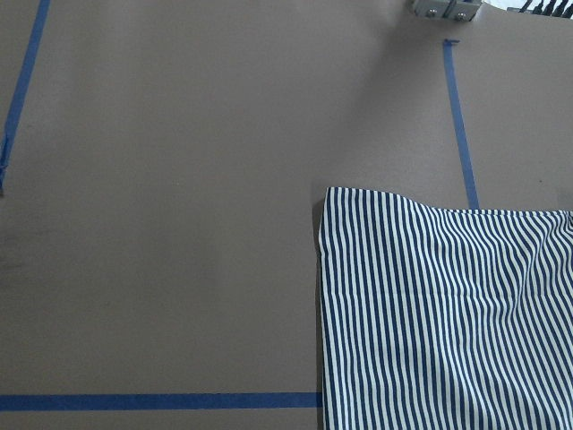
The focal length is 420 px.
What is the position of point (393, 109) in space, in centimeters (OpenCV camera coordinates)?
(10.2, -10.3, 39.9)

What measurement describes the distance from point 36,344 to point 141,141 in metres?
0.173

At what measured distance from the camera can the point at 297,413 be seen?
0.294 metres

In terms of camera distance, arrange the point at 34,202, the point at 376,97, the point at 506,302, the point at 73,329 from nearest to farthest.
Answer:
the point at 73,329 < the point at 34,202 < the point at 506,302 < the point at 376,97

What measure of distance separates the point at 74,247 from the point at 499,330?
33.9cm

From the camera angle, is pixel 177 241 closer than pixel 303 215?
Yes

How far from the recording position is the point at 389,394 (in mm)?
306

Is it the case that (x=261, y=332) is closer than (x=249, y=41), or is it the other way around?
(x=261, y=332)

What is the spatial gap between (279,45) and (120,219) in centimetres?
22.5

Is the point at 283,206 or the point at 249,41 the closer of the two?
the point at 283,206

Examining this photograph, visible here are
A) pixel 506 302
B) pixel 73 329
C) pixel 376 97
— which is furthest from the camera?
pixel 376 97

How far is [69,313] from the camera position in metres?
0.298

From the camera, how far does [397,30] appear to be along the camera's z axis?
1.427 ft

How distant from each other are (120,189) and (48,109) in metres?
0.098

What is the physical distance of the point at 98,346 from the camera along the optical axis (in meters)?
0.293

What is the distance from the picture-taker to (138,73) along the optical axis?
0.376 metres

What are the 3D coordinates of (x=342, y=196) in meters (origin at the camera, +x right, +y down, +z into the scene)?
(0.047, -0.018, 0.353)

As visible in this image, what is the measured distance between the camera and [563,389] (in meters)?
0.321

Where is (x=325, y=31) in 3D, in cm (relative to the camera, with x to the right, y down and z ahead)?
(3.9, -18.8, 42.2)

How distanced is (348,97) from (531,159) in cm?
18.6

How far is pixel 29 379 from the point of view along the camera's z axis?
280 mm

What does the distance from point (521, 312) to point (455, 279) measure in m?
0.063

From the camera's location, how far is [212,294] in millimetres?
315
